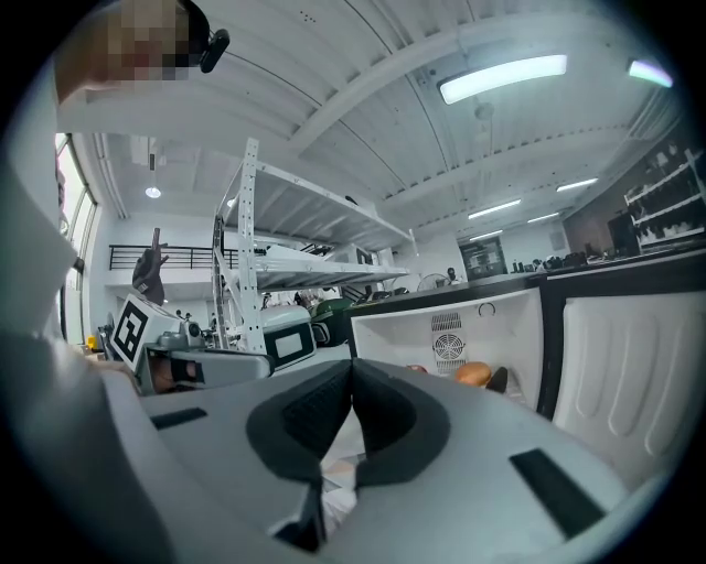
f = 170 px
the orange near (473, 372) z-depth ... 0.31 m.
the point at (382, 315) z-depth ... 0.34 m.
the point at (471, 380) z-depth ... 0.30 m.
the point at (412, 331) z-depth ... 0.51 m.
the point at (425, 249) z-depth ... 4.79 m.
